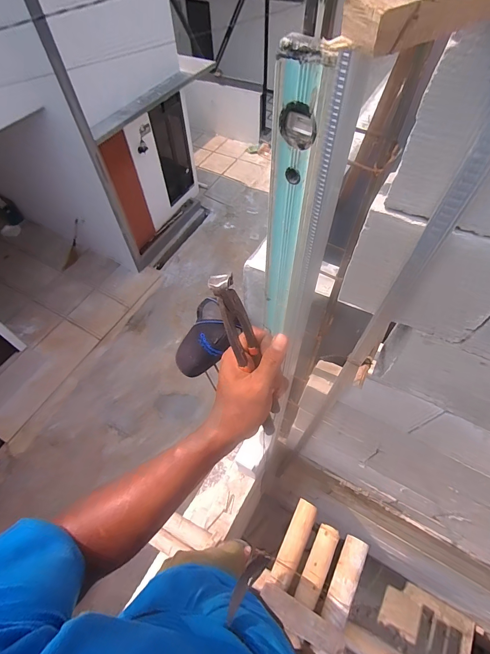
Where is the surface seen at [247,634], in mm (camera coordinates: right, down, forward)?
(3, 381, 407)

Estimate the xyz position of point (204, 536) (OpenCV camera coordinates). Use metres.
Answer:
(-0.168, 0.860, 1.346)

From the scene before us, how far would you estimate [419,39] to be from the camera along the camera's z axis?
8.26 inches

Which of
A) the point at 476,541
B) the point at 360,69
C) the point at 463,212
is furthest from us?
the point at 476,541

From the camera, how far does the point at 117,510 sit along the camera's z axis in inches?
14.42

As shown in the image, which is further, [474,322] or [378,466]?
[378,466]

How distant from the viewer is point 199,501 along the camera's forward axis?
1.745 meters

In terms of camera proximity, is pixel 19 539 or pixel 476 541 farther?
pixel 476 541

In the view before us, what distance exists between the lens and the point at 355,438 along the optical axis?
1088 mm

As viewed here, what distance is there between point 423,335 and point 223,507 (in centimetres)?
129.5

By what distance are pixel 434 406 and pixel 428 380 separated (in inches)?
4.04

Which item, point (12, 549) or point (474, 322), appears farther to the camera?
point (474, 322)

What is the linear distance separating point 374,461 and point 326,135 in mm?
1120

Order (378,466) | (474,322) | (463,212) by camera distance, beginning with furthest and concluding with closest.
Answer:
1. (378,466)
2. (474,322)
3. (463,212)

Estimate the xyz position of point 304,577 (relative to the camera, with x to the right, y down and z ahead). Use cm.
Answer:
(22.1, 93.8, 122.9)

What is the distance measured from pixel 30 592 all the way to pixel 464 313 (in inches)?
23.53

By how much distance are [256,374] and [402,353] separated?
1.313ft

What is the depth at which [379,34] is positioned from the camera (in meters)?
0.193

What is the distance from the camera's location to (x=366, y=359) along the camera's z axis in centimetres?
69.3

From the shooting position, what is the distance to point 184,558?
60.5 cm

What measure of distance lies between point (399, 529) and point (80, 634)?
208.1 centimetres

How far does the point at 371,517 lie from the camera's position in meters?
1.888

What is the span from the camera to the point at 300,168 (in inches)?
13.25
